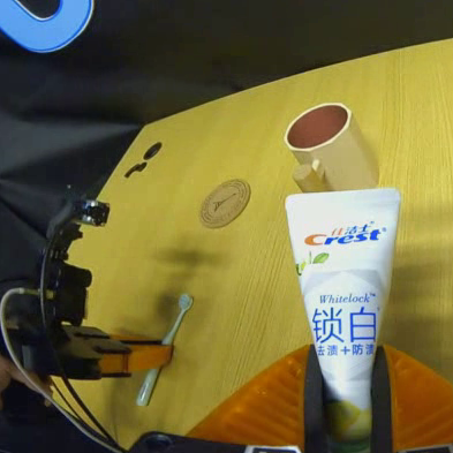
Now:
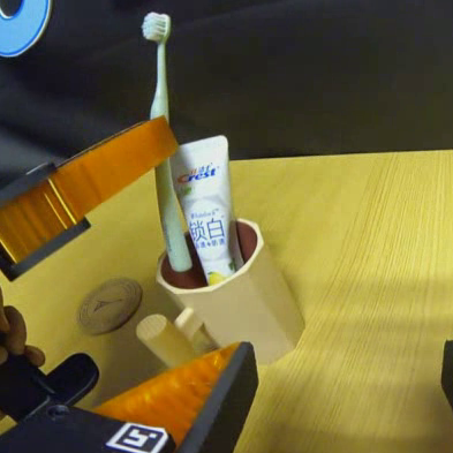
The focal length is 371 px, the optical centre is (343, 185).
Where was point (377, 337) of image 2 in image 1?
[426, 158]
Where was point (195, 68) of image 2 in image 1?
[237, 20]
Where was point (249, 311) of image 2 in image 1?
[352, 150]
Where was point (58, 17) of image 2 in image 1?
[100, 7]
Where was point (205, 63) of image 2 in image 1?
[246, 14]
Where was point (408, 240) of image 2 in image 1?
[428, 104]
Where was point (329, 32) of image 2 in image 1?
out of view
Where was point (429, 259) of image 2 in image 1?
[445, 112]
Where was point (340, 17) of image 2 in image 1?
out of view
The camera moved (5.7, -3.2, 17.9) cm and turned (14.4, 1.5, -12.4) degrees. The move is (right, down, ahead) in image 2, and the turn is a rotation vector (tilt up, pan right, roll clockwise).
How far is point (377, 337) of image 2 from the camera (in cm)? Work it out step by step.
In image 1: (426, 158)
Lens distortion: too large to triangulate
Depth ~ 25.0 cm
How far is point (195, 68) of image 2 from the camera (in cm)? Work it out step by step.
In image 1: (237, 20)
Lens distortion: too large to triangulate
Depth ~ 43.1 cm
